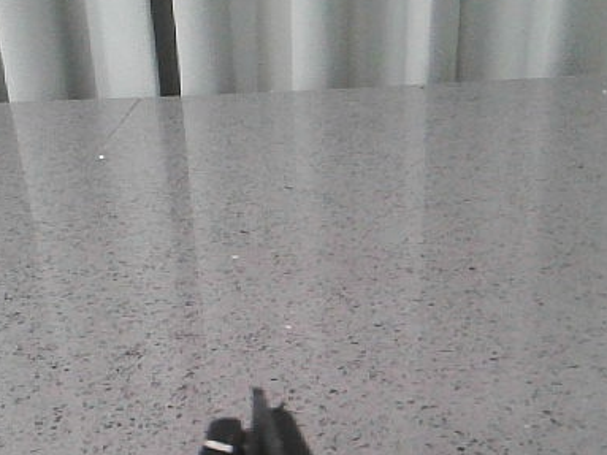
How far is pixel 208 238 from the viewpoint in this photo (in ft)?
1.410

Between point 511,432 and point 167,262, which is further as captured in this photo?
point 167,262

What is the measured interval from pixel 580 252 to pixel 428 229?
0.253ft

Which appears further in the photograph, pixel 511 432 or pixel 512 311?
pixel 512 311

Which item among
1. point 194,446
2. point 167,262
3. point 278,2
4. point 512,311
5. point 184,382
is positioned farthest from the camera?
point 278,2

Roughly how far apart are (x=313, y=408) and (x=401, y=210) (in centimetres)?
20.3

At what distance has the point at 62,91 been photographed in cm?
78.4

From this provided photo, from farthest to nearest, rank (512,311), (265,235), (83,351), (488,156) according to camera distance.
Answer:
(488,156) → (265,235) → (512,311) → (83,351)

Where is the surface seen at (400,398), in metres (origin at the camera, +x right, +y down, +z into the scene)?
(0.035, 0.062, 0.285)

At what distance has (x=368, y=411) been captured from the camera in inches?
10.93

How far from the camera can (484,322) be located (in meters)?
0.335

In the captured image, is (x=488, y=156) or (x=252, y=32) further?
(x=252, y=32)

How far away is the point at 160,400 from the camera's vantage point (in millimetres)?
285

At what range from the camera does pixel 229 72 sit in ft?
2.532

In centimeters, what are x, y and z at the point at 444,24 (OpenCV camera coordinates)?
(12.9, -18.7, 74.7)

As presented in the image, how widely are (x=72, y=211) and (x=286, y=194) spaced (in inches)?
5.26

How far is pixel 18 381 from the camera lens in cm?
29.9

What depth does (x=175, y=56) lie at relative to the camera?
0.777 m

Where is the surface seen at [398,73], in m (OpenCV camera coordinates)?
(0.090, -0.146, 0.765)

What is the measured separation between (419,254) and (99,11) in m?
0.476

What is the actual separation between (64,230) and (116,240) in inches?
1.50

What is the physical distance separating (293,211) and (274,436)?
1.189 feet

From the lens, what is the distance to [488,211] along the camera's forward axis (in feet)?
1.488
